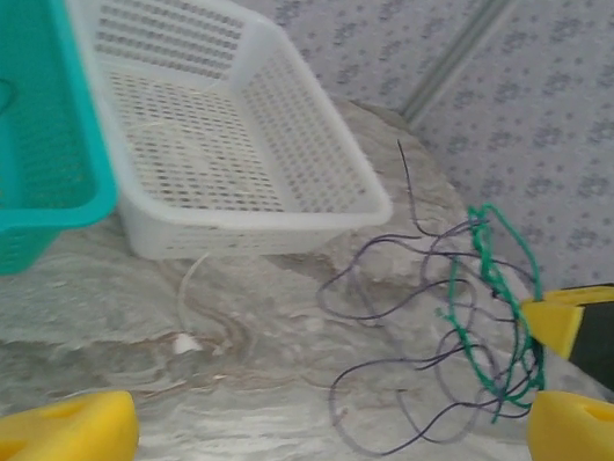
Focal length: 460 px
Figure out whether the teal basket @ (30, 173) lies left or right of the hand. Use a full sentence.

To center on the teal basket @ (30, 173), the arm must translate left.

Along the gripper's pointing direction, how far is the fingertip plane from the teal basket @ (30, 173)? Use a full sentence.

In the gripper's forward direction, the gap from the tips to the teal basket @ (30, 173) measures 10.8 in.

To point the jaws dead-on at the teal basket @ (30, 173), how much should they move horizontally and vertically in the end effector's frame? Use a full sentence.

The in-plane displacement from the gripper axis to the teal basket @ (30, 173) amounts to 9.3 in to the left and 1.1 in down.

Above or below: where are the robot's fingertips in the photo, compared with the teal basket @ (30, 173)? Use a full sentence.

The robot's fingertips appear below the teal basket @ (30, 173) in the photo.

